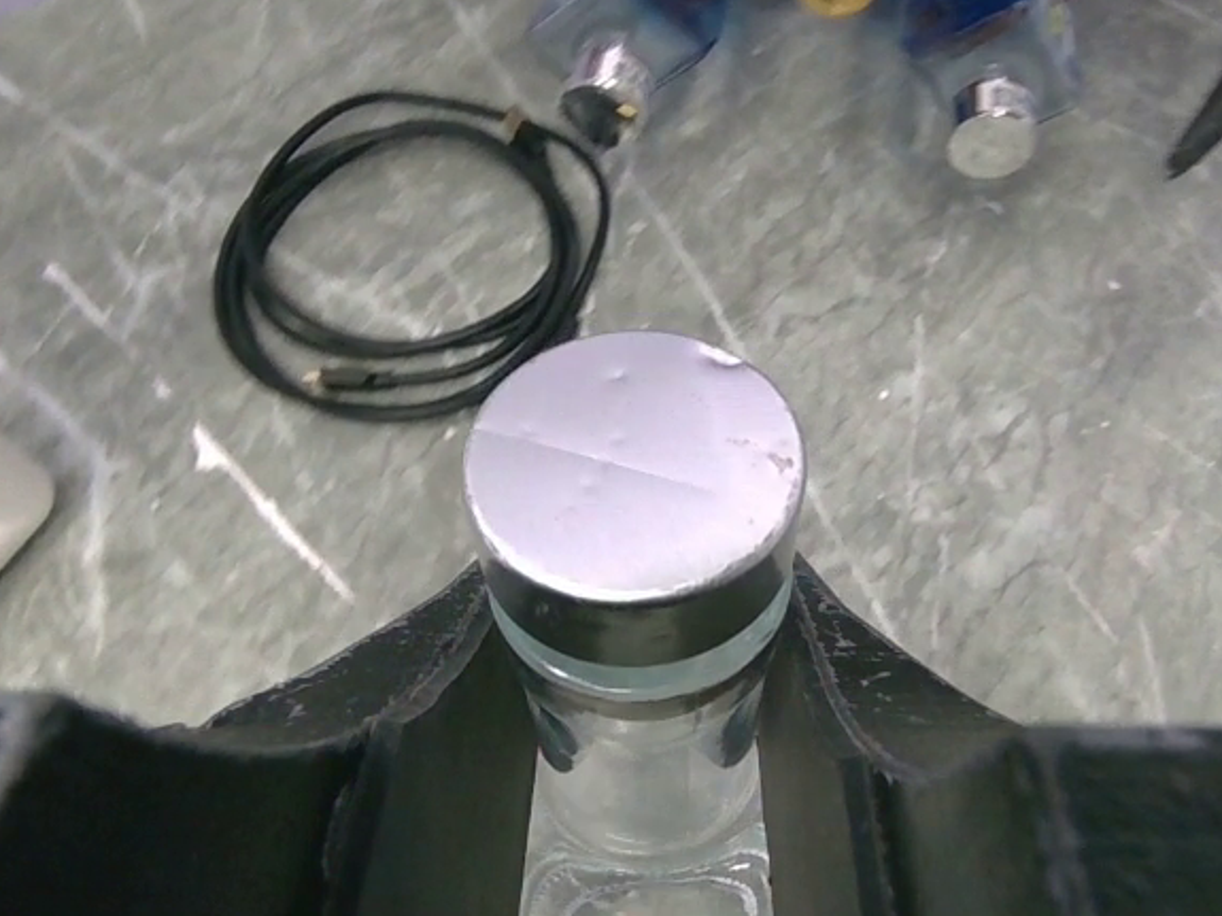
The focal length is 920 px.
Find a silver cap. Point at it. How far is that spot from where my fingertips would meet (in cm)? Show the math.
Where the fingertips would meet: at (659, 549), depth ~ 14.9 cm
Silver cap: at (995, 107), depth ~ 35.6 cm
Ahead = object depth - fingertip depth = 35.6 - 14.9 = 20.7 cm
Right of the fingertips ~ 12.3 cm
Down from the fingertips ~ -14.8 cm
Straight-line distance = sqrt(ahead**2 + right**2 + down**2) = sqrt(20.7**2 + 12.3**2 + (-14.8)**2) = 28.3 cm
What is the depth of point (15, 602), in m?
0.32
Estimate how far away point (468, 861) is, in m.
0.09
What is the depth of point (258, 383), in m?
0.37
